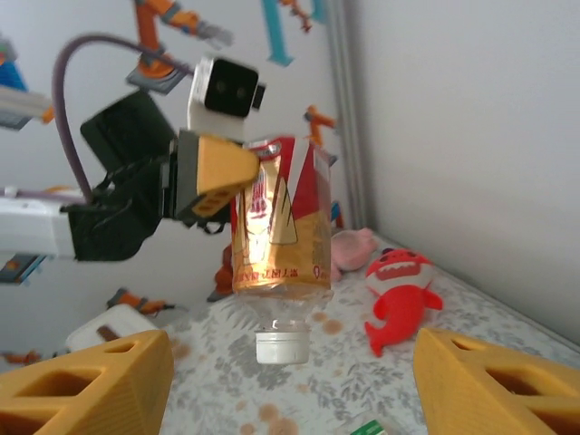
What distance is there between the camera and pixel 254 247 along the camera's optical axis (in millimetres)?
202

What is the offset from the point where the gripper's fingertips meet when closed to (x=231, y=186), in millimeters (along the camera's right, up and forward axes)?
(-36, 52, 119)

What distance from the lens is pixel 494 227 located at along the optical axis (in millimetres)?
675

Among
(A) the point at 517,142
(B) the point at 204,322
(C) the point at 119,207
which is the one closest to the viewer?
(C) the point at 119,207

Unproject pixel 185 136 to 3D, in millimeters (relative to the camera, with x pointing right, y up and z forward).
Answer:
(-68, 52, 230)

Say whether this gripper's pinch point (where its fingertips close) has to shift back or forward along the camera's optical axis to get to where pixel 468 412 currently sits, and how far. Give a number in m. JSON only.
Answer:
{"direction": "back", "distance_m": 0.026}

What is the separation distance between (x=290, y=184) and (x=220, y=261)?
28.26 inches

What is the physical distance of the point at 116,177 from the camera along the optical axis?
0.33 metres

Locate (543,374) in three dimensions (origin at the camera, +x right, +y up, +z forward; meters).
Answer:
(0.049, -0.030, 0.068)

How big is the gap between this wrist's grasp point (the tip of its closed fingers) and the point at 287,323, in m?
0.11

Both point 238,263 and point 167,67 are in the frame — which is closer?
point 238,263

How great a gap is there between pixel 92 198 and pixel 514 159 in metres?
0.62

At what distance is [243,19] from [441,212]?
1.938ft

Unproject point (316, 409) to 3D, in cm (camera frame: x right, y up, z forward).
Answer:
(4.0, -29.7, 54.8)

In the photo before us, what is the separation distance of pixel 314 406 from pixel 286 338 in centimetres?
42.8

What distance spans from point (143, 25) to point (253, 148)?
597 millimetres

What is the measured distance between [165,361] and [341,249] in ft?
2.43

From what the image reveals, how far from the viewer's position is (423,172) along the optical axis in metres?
0.80

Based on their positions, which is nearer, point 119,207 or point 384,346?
point 119,207

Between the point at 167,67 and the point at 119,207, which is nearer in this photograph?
the point at 119,207

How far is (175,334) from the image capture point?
0.76 meters

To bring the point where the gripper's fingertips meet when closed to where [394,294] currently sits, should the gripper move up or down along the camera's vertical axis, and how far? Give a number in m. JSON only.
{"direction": "down", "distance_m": 0.107}

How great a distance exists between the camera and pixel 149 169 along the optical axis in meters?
0.32

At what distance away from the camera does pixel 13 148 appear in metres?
0.63

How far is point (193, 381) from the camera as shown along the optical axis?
25.14 inches

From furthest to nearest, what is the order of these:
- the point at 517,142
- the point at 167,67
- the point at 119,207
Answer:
the point at 167,67, the point at 517,142, the point at 119,207

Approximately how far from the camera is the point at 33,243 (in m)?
0.34
